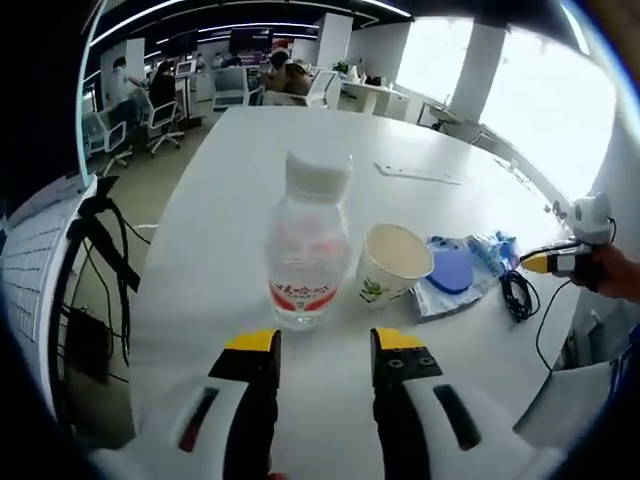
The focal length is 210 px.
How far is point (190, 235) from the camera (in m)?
0.26
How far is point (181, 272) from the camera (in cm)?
21.5
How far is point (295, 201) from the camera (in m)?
0.10
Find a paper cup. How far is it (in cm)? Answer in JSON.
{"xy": [396, 259], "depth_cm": 21.8}
